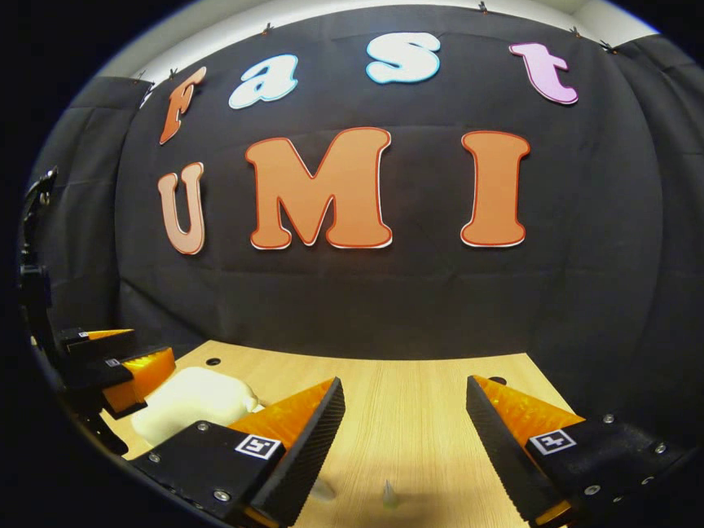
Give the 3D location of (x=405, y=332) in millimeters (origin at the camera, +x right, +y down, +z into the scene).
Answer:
(137, 205, 668)

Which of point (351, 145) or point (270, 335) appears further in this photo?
point (270, 335)

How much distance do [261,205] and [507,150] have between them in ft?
2.00

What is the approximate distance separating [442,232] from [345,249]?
231 millimetres

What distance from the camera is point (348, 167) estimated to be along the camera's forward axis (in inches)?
21.94

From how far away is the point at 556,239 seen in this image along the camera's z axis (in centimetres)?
50.9

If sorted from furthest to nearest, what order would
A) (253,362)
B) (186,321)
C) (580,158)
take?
1. (186,321)
2. (253,362)
3. (580,158)

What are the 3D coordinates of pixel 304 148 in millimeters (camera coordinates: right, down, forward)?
(-123, -305, 566)

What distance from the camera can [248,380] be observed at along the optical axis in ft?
2.12

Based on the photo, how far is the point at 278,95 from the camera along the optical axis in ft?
1.78

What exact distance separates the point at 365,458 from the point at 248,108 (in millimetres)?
947

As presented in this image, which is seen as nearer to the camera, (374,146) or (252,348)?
(374,146)

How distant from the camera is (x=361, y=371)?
66.7 centimetres

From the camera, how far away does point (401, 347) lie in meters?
0.69

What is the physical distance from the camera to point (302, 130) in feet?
1.82

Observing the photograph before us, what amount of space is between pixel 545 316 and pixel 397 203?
1.748 ft

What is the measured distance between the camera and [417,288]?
620mm

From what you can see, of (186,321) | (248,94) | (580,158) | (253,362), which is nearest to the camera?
(580,158)

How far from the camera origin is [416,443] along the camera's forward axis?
14.85 inches

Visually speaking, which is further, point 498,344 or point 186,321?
point 186,321

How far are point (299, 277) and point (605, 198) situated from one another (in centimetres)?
86.4

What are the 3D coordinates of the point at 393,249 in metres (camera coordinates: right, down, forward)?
(0.094, -0.037, 0.602)

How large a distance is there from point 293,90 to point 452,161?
1.500 ft
